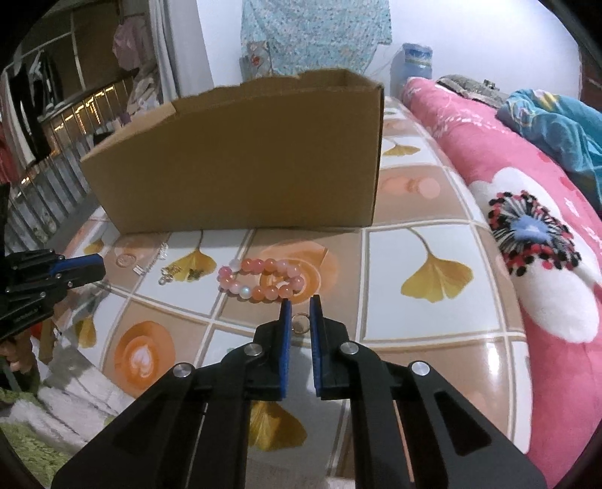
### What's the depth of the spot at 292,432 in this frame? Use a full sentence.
The camera's distance to the spot at 292,432 comes out to 98 mm.

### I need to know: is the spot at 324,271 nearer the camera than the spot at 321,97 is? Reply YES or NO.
NO

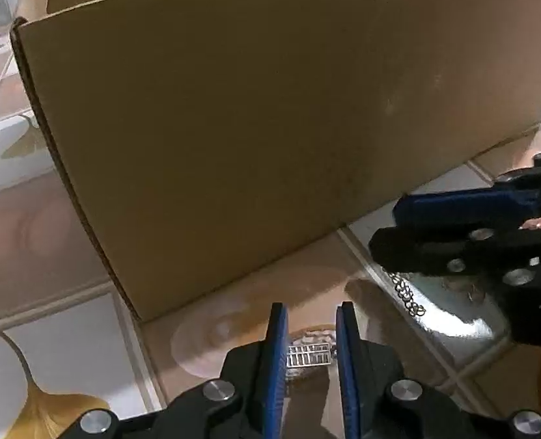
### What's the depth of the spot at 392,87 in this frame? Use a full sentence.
The camera's distance to the spot at 392,87 comes out to 131 mm.

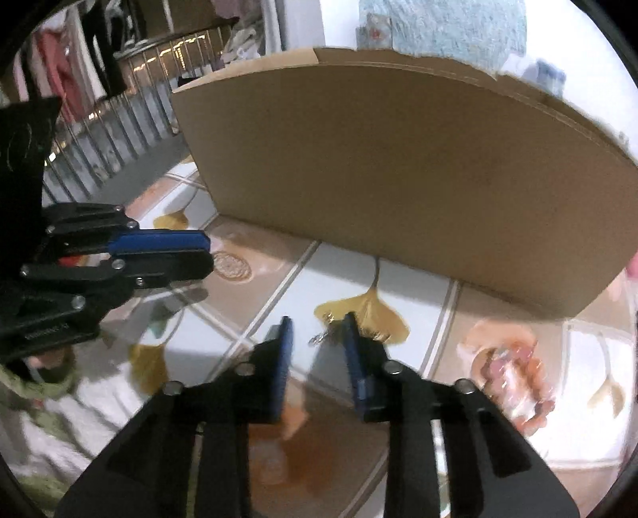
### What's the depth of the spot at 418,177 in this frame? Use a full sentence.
The camera's distance to the spot at 418,177 comes out to 98 mm.

